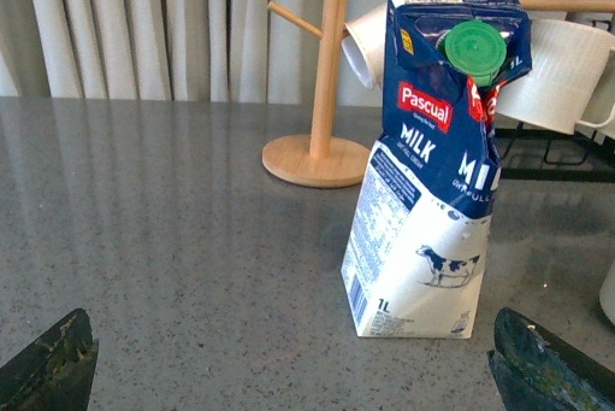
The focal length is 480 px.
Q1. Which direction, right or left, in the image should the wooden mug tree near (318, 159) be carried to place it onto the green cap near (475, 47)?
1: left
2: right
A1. 2

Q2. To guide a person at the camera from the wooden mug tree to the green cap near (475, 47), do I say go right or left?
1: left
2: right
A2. 2

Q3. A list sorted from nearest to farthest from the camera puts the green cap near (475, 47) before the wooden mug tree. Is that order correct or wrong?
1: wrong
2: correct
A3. 2

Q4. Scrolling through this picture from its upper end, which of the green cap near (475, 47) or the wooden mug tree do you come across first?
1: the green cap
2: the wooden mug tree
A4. 1

